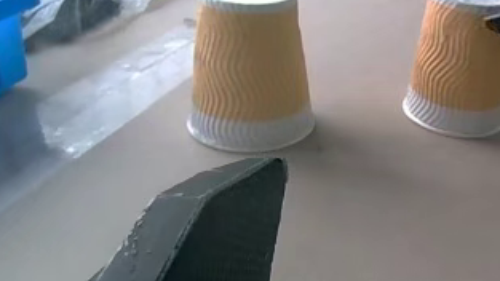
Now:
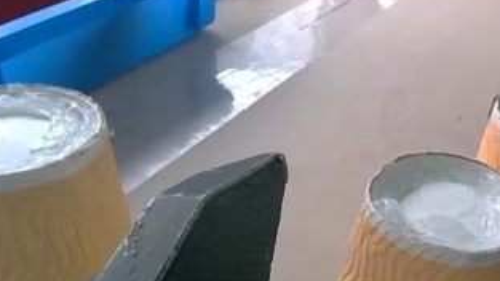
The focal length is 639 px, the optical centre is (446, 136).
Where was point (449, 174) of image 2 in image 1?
hidden
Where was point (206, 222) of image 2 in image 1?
on the gripper
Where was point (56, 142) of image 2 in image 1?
out of view
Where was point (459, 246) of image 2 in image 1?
out of view
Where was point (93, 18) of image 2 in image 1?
out of view
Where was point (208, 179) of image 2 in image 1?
on the gripper
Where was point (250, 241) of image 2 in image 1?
on the gripper
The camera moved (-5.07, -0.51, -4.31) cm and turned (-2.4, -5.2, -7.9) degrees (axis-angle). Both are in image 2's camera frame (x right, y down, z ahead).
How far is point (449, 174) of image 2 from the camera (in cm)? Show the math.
Match in image 1: hidden, so can't triangulate
Estimated depth ≈ 22.1 cm
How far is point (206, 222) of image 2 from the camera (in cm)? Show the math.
Match in image 1: it moves with the camera, so can't triangulate
Estimated depth ≈ 7.2 cm
